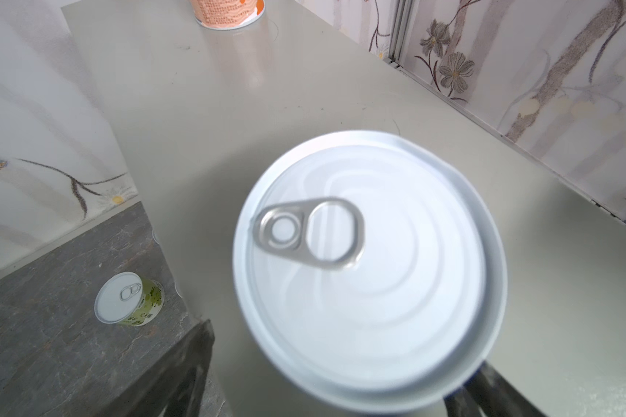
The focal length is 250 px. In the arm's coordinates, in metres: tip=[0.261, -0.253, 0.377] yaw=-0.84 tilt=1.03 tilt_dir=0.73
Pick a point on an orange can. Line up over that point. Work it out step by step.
Orange can: at (225, 0)
Going straight down, the gripper lands at: (320, 336)
Offset right in the image ≈ -0.084 m
Offset up in the image ≈ 0.254 m
Image right, in the arm's axes = (cos(yaw), sin(yaw)) = (cos(-0.84), sin(-0.84)) = (0.667, -0.745)
Image up, in the arm's axes = (-sin(yaw), cos(yaw)) = (0.745, 0.667)
Move = offset right × image right + offset up × image up = -0.084 × (0.667, -0.745) + 0.254 × (0.745, 0.667) = (0.133, 0.232) m
Target = tip + move = (0.261, -0.253) + (0.133, 0.232) = (0.394, -0.021) m
Distance to move = √(0.133² + 0.232²) = 0.267 m
Lined up before moving (within 0.02 m)? 0.267 ≥ 0.02, so no
